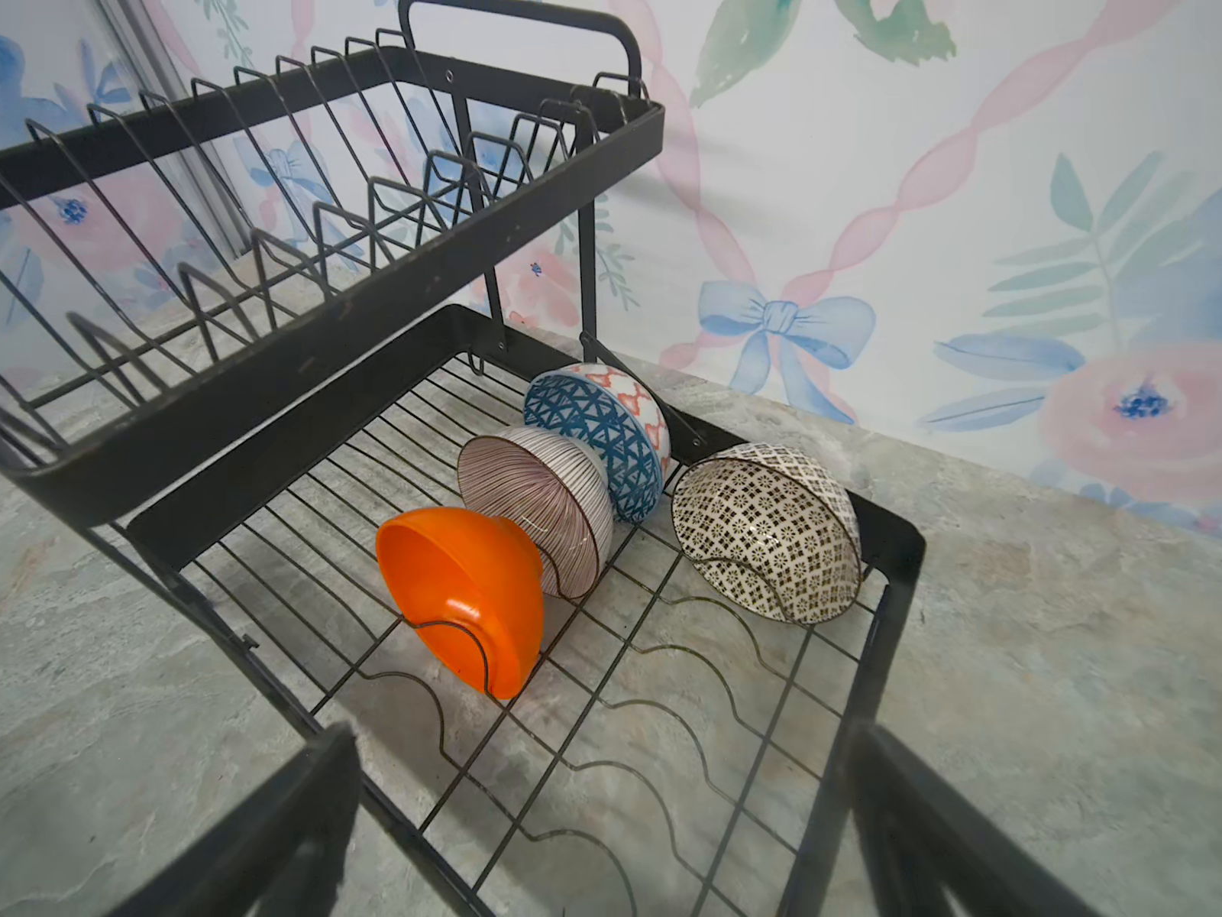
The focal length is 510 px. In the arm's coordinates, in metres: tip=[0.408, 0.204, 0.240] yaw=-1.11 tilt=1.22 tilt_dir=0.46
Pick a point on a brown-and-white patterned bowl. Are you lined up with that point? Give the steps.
Brown-and-white patterned bowl: at (762, 510)
Spot straight below the gripper: (596, 890)
Gap right in the picture ≈ 0.095 m
Gap up in the picture ≈ 0.154 m
Picture right, in the arm's axes = (cos(yaw), sin(yaw)) = (cos(-1.11), sin(-1.11)) = (0.445, -0.896)
Picture up, in the arm's axes = (-sin(yaw), cos(yaw)) = (0.896, 0.445)
Move = gap right × picture right + gap up × picture up = 0.095 × (0.445, -0.896) + 0.154 × (0.896, 0.445) = (0.180, -0.017) m
New position = tip + move = (0.408, 0.204) + (0.180, -0.017) = (0.588, 0.187) m
Length of the move = √(0.180² + (-0.017)²) = 0.181 m
Lined up (within 0.02 m)? 0.181 ≥ 0.02, so no
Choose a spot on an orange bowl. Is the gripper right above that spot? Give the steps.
Orange bowl: at (457, 558)
Spot straight below the gripper: (596, 890)
Gap right in the picture ≈ -0.066 m
Gap up in the picture ≈ 0.107 m
Picture right, in the arm's axes = (cos(yaw), sin(yaw)) = (cos(-1.11), sin(-1.11)) = (0.445, -0.896)
Picture up, in the arm's axes = (-sin(yaw), cos(yaw)) = (0.896, 0.445)
Move = gap right × picture right + gap up × picture up = -0.066 × (0.445, -0.896) + 0.107 × (0.896, 0.445) = (0.067, 0.107) m
New position = tip + move = (0.408, 0.204) + (0.067, 0.107) = (0.475, 0.311) m
Length of the move = √(0.067² + 0.107²) = 0.126 m
Lined up (within 0.02 m)? 0.126 ≥ 0.02, so no
